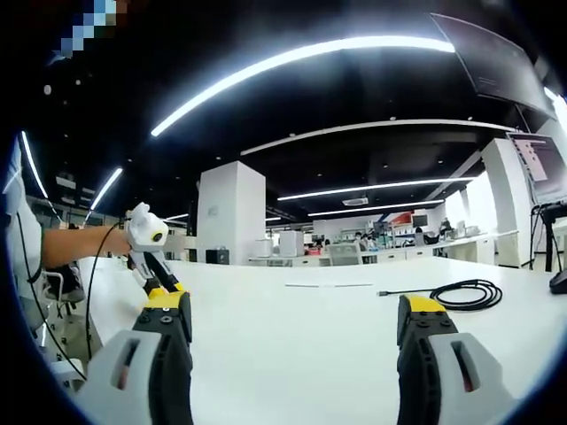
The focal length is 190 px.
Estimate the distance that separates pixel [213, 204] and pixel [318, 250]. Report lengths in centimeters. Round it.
223 centimeters
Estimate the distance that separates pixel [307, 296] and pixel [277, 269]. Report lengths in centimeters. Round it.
70 centimeters
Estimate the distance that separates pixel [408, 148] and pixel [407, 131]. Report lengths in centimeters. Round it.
61 centimeters
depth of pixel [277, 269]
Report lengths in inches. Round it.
45 inches
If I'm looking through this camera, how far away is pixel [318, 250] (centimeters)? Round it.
351 centimeters
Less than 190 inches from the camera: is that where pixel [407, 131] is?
yes
